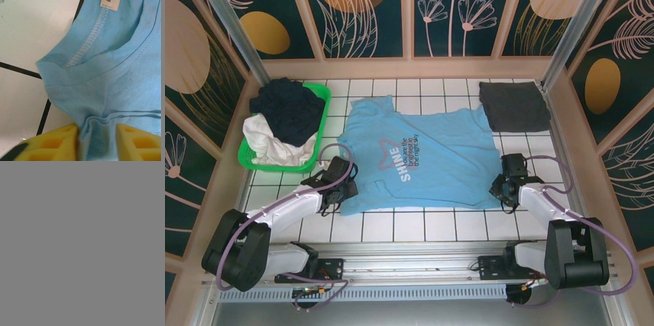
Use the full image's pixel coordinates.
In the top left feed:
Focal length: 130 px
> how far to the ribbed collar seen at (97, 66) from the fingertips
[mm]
50
